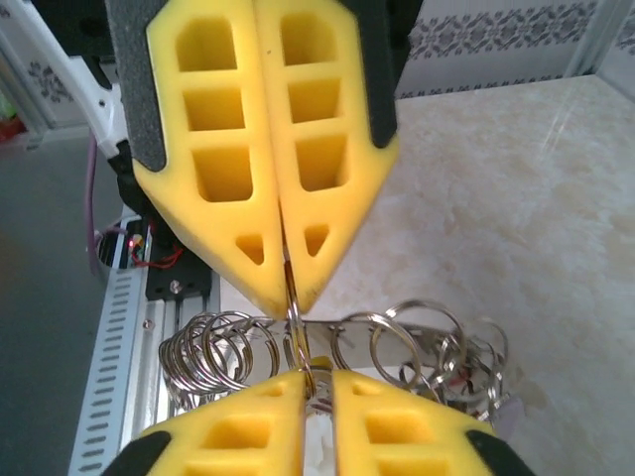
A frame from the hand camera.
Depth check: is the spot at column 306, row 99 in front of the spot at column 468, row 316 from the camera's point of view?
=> Yes
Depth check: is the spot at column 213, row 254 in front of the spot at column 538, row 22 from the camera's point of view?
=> Yes
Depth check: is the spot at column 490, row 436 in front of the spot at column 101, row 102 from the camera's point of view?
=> Yes
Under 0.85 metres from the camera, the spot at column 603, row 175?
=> Yes
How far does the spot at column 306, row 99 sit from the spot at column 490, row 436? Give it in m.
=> Roughly 0.069 metres.
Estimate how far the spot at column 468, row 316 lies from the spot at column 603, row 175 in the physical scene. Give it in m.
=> Around 0.328 metres, point to point.
